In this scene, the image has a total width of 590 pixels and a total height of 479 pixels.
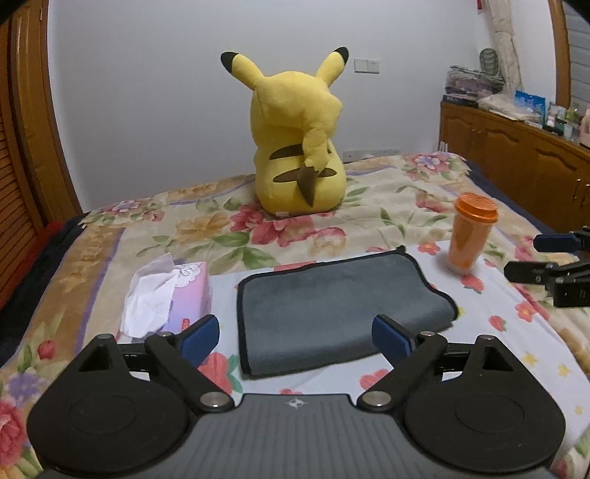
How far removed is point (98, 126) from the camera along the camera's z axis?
3.886 ft

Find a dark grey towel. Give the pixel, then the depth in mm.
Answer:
(339, 306), 380 mm

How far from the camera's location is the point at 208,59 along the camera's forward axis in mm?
1161

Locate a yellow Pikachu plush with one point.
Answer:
[299, 147]

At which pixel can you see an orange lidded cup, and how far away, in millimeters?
(470, 232), 384 millimeters

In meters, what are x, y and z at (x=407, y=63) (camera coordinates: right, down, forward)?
(0.712, -1.242, 1.351)

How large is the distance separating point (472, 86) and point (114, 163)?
7.519 ft

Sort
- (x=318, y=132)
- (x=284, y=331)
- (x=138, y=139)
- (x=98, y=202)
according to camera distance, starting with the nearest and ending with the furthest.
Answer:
(x=284, y=331)
(x=318, y=132)
(x=138, y=139)
(x=98, y=202)

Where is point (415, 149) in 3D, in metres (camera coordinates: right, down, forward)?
(0.836, -0.751, 1.728)

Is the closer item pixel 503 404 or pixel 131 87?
pixel 503 404

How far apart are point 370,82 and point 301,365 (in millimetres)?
1691

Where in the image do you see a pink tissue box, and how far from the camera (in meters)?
[173, 299], 0.333 meters

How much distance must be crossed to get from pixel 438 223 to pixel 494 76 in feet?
5.33

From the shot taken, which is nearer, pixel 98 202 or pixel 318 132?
pixel 318 132

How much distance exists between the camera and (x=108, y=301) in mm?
425

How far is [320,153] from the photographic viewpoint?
0.57 metres

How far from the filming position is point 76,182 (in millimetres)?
1319

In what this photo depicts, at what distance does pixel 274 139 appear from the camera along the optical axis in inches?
24.05

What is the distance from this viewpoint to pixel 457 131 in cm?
147.5

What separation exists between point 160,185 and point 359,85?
54.06 inches

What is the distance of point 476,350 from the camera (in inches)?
3.11
